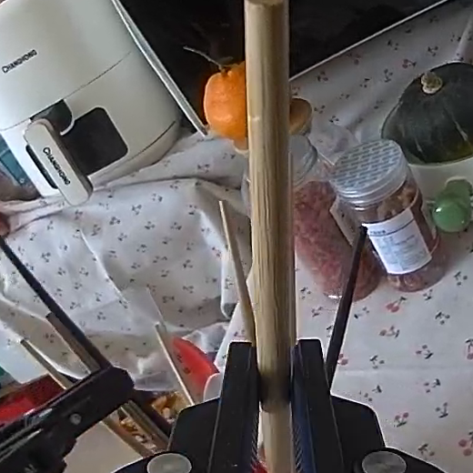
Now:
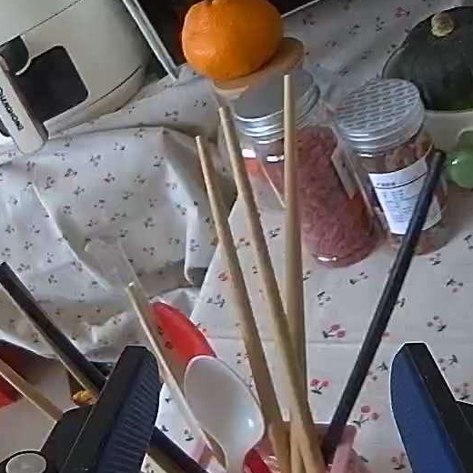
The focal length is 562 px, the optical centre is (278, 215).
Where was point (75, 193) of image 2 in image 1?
[118, 239]
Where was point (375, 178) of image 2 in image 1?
[368, 227]
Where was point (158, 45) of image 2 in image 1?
[186, 106]
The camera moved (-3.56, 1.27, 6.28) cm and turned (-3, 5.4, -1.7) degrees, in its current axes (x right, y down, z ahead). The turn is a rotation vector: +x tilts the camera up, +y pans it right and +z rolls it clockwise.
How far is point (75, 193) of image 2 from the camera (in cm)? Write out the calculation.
In image 1: (118, 239)
Lens distortion: too large to triangulate
Depth by eye ≈ 61.0 cm
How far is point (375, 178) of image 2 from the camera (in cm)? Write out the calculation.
In image 1: (368, 227)
Lens distortion: small
Corrected for the turn = (368, 227) rotated by (3, -5.4, 1.7) degrees = (314, 199)
Parallax in x = 314 - 375 = -61 px
Pixels from centre = 314 - 278 = 36 px
Depth = (focal length * move right - pixels from centre * move ahead) / parallax = (562 * (-3.56) - 36 * 6.28) / (-61) = (-2000.72 - 226.08) / (-61) = -2226.8 / (-61) = 36.5 cm
